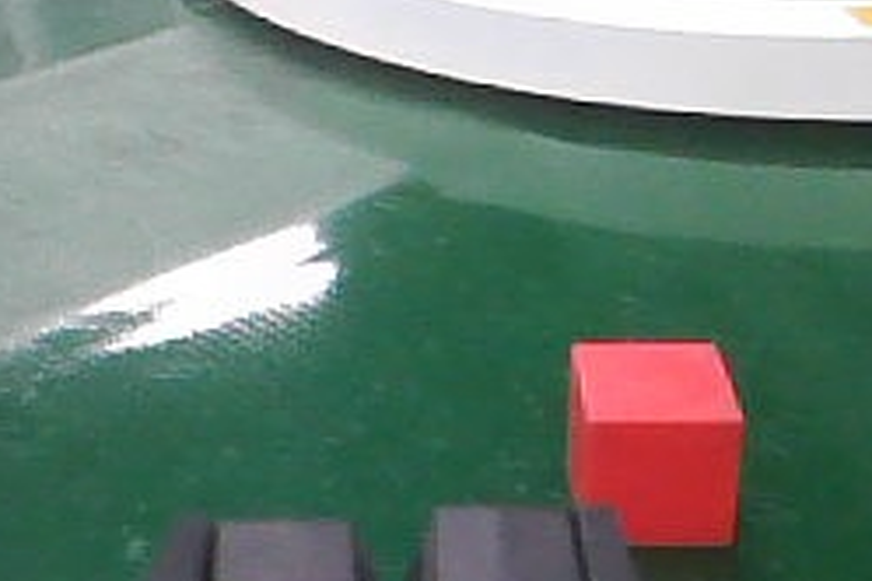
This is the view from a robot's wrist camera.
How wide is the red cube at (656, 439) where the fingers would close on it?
3.9 centimeters

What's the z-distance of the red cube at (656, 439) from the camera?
38.7 centimeters

